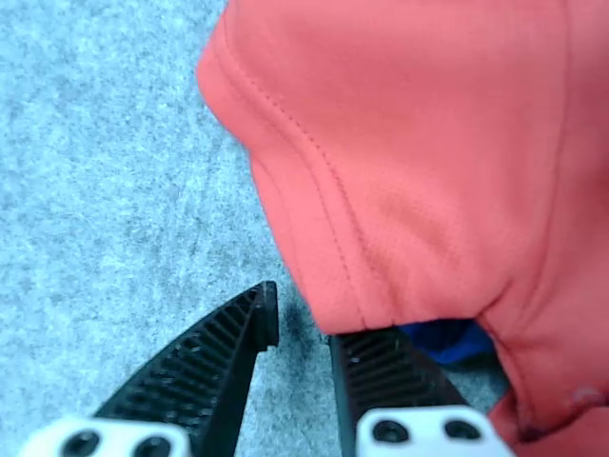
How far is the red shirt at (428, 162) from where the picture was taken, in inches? Approximately 3.5 inches.
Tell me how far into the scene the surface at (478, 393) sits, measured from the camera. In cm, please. The surface at (478, 393) sits about 12.2 centimetres away.
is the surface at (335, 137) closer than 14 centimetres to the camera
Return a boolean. true
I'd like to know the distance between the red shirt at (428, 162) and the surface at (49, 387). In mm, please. Close to 141 millimetres.
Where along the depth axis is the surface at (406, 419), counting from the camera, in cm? 7.4 centimetres or so.
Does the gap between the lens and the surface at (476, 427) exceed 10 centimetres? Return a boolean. false
